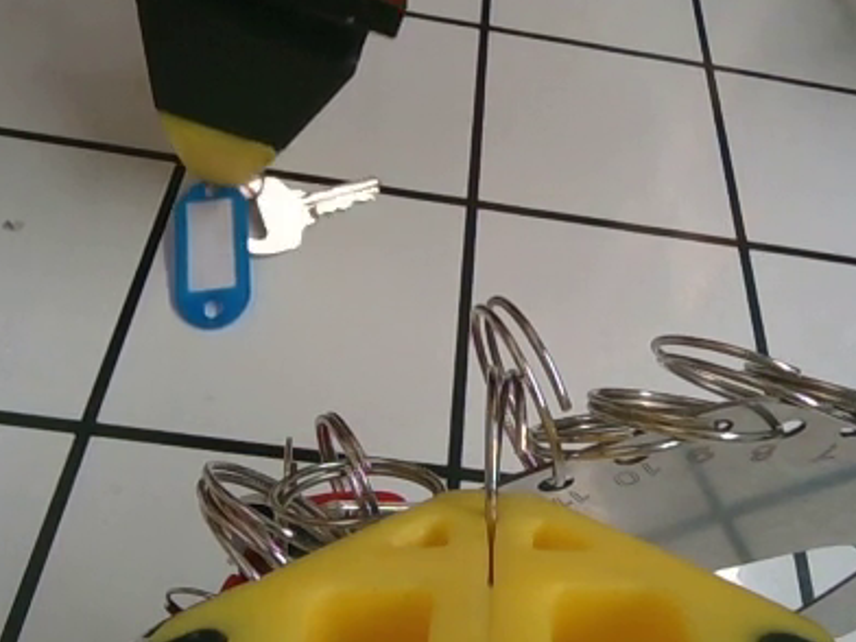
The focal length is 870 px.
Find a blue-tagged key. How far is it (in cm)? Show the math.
Location: (210, 212)
Edge pixels: (175, 256), (250, 256)
Apparent size = 250 − 175 = 75 px
True size ≈ 2.2 cm
Distance = focal length × true size ÷ apparent size = 870 × 2.2 ÷ 75 = 25.5 cm
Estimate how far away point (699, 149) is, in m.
0.34
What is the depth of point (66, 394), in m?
0.23
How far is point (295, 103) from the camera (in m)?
0.23
